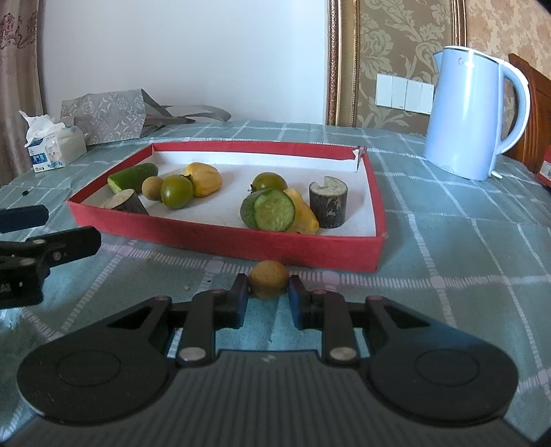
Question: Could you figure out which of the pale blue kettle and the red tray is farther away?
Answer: pale blue kettle

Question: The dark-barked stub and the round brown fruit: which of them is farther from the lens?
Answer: dark-barked stub

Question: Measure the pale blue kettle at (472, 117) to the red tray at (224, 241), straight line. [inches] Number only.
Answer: 17.5

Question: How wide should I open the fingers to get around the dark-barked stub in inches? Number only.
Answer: 1.3

